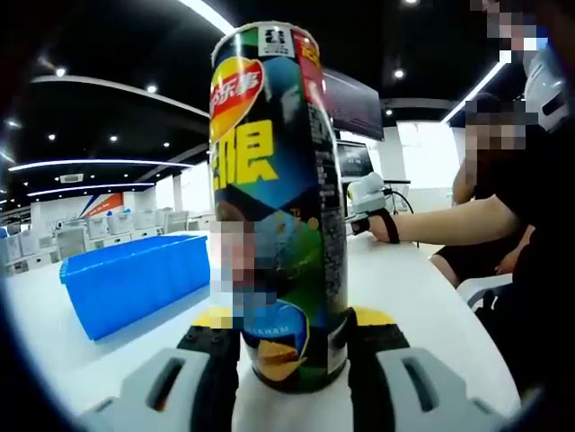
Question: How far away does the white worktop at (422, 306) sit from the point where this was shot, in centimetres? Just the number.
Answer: 13.9

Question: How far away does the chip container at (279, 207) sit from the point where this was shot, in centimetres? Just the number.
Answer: 6.3

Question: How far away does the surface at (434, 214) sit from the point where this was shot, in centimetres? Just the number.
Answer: 33.2

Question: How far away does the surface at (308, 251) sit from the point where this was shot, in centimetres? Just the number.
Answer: 6.5

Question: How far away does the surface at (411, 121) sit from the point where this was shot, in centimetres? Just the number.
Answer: 344.5

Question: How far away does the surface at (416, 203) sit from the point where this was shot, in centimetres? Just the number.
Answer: 365.1

